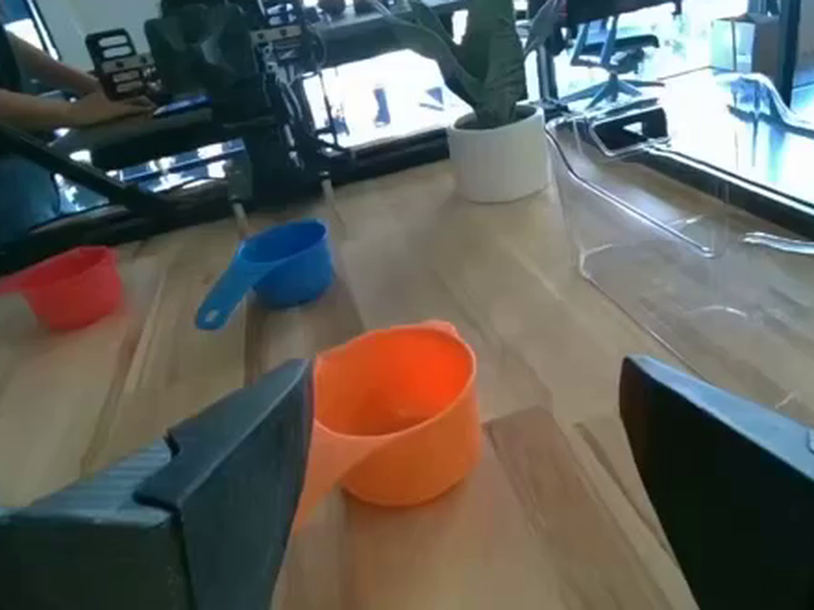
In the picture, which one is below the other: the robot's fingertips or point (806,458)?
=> point (806,458)
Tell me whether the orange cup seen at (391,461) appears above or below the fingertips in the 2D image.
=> below
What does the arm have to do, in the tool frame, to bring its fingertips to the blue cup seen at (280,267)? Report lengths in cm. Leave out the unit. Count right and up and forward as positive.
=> [-11.5, -9.6, 33.5]
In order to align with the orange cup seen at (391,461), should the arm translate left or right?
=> left
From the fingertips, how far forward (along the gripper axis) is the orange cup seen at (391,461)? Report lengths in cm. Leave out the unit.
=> 12.0
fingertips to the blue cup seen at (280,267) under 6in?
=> no
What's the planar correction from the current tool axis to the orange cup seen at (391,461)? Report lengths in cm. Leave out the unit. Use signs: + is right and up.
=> [-2.2, -10.9]
